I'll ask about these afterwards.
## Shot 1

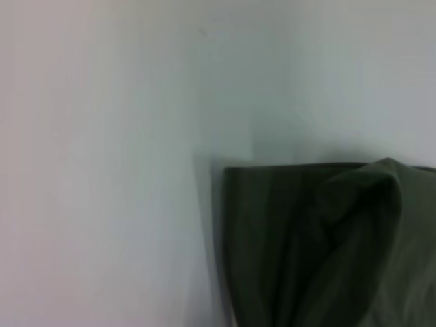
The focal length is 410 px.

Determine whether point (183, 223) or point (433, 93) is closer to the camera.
point (183, 223)
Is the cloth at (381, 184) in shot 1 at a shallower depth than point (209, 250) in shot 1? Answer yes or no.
no
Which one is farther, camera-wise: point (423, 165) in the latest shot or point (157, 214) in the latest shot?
point (423, 165) in the latest shot
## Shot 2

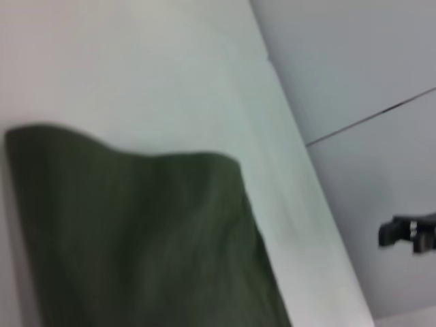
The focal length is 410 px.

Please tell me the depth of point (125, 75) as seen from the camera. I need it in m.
0.401
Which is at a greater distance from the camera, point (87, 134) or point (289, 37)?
point (289, 37)
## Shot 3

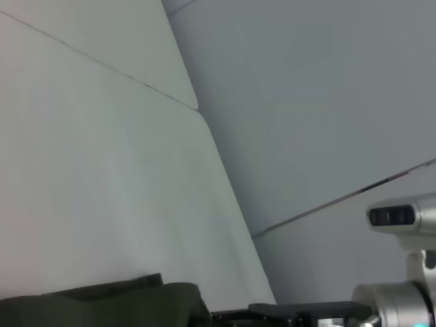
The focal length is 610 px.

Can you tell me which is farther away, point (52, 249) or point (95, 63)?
point (95, 63)
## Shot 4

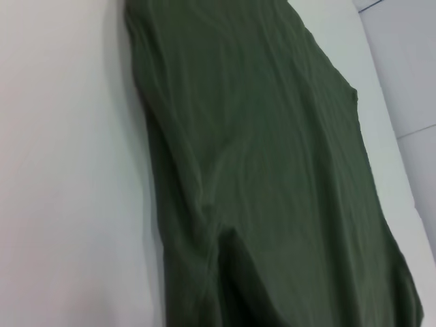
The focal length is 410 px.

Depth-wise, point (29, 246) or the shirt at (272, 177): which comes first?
point (29, 246)
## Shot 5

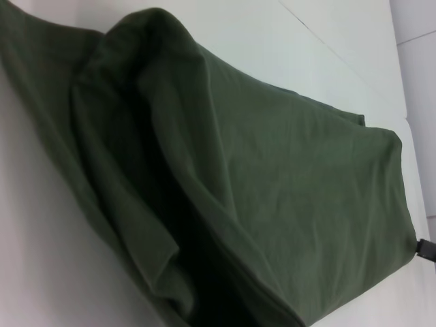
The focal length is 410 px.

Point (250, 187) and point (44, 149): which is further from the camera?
point (250, 187)
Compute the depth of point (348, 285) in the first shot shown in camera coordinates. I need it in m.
0.220
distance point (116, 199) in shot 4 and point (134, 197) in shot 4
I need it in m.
0.013
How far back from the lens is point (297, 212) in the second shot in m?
0.676
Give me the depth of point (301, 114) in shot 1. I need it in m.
0.244
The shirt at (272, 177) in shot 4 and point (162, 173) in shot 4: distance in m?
0.149
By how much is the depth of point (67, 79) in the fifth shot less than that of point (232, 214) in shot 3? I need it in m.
0.617
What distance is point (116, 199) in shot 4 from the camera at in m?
0.214
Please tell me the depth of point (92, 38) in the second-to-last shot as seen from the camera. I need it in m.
0.243
